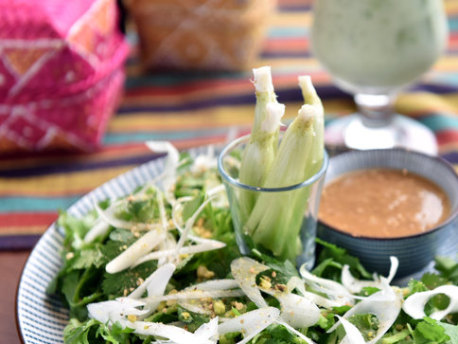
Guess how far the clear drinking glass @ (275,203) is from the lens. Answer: I'd say 52.8 centimetres.
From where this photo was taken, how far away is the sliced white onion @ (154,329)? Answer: I'd estimate 49.6 centimetres.
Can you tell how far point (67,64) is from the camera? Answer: Around 67.0 centimetres.
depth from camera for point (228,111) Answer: 76.2 centimetres, roughly.
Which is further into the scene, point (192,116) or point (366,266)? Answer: Point (192,116) is further.
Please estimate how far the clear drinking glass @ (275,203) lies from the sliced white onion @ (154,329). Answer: Estimated: 8.5 centimetres.
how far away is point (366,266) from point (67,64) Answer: It's about 23.9 centimetres.
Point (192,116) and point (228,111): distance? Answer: My estimate is 2.5 centimetres.
